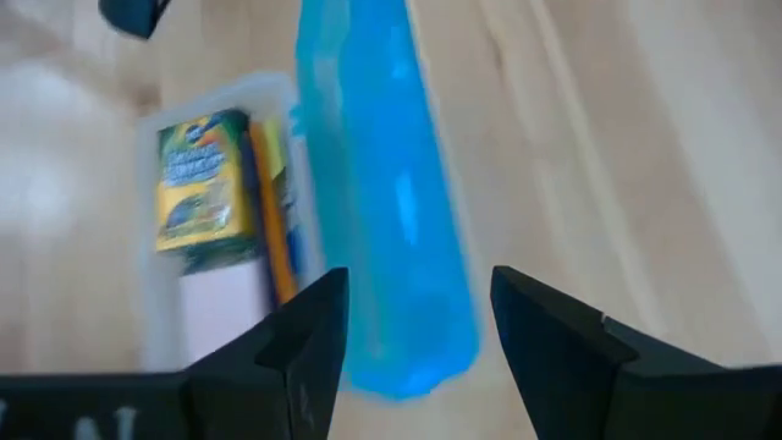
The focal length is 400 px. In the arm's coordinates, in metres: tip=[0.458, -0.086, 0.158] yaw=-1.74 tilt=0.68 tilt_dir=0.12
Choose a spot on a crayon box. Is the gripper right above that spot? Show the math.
Crayon box: pixel (197, 177)
Where the gripper would land: (458, 314)
Gap right in the image ~ -0.179 m
Gap up in the image ~ 0.096 m
Image right, in the arm's axes = (cos(yaw), sin(yaw)) = (cos(-1.74), sin(-1.74)) = (-0.168, -0.986)
Image up, in the arm's axes = (-sin(yaw), cos(yaw)) = (0.986, -0.168)
Move = gap right * image right + gap up * image up = -0.179 * (-0.168, -0.986) + 0.096 * (0.986, -0.168) = (0.125, 0.160) m
Goal = tip + move = (0.458, -0.086) + (0.125, 0.160) = (0.583, 0.074) m
Length of the move = sqrt(0.125**2 + 0.160**2) = 0.203 m
Lined up (within 0.02 m)? 0.203 >= 0.02, so no
